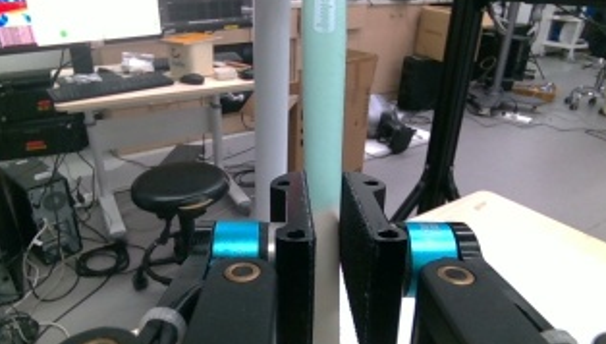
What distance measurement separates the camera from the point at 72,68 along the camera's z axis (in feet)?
5.205

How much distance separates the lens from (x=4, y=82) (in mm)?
2298

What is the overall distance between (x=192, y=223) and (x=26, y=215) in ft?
2.308

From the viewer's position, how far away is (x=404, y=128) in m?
2.685

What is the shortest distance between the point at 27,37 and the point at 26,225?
663mm

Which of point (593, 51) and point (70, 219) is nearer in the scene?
point (70, 219)

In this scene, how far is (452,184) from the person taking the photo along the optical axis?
5.635 feet

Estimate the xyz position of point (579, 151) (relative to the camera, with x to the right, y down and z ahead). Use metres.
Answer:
(1.880, -0.135, 2.928)

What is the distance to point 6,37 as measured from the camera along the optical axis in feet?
4.307

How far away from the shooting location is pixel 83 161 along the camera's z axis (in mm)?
2454

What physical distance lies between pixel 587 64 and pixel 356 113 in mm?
4163

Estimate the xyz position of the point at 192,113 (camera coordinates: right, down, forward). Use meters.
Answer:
(-0.538, -0.283, 2.010)

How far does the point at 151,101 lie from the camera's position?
1532 millimetres

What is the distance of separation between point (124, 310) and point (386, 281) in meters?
1.539

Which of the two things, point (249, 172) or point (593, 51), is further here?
point (593, 51)

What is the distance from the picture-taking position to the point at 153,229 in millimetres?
1863

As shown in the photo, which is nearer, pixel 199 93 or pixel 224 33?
pixel 199 93
